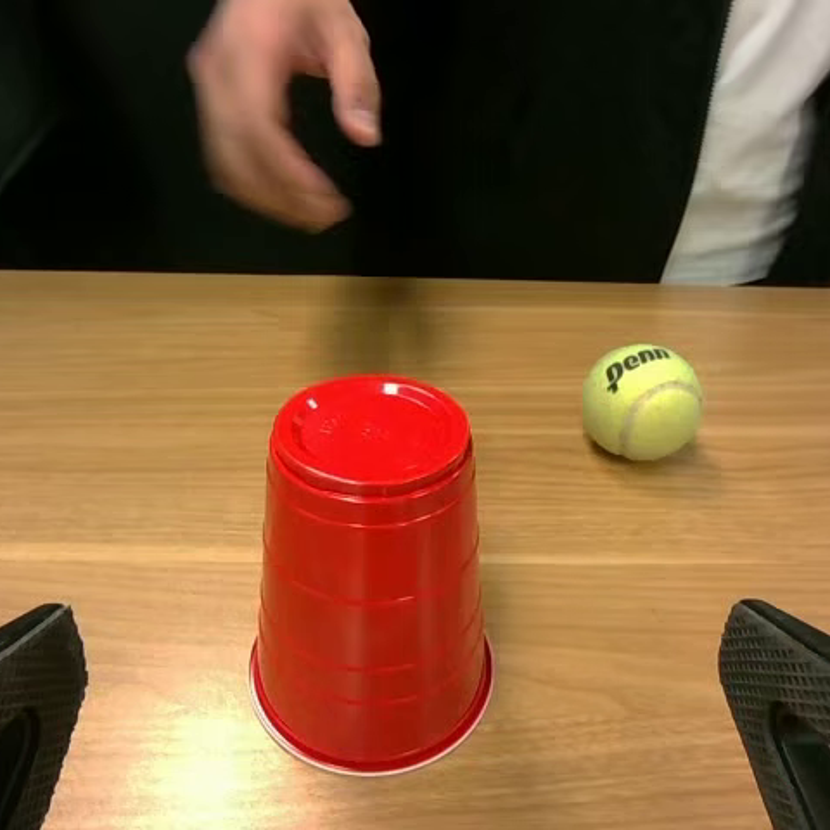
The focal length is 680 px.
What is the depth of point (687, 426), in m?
0.36
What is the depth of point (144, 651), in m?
0.27
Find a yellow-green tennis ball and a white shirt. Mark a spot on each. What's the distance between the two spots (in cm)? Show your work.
Yellow-green tennis ball: pixel (640, 396), depth ≈ 35.5 cm
White shirt: pixel (782, 44), depth ≈ 54.1 cm
Gap across the image ≈ 34.3 cm
Depth gap = 54.1 − 35.5 = 18.6 cm
Total distance = √(gap across the image² + depth gap²) = √(34.3² + 18.6²) = 39.0 cm
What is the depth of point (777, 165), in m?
0.60
